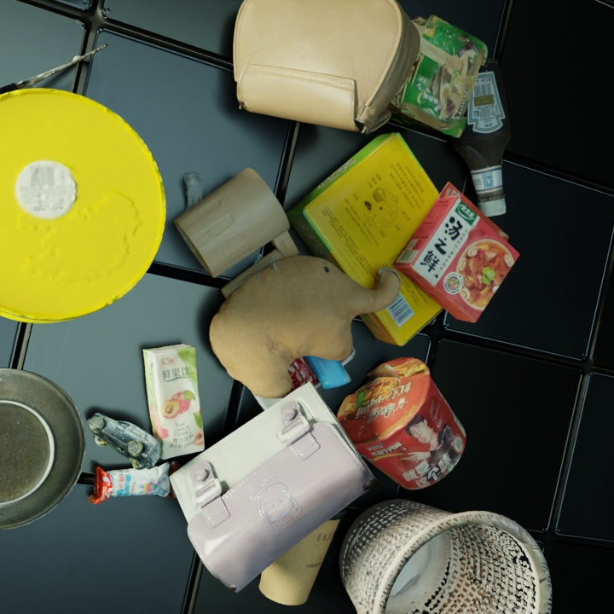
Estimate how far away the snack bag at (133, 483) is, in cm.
89.2
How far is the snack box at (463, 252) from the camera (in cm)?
92.5
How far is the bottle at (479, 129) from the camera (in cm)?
100.4
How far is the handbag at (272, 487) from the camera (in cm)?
86.2
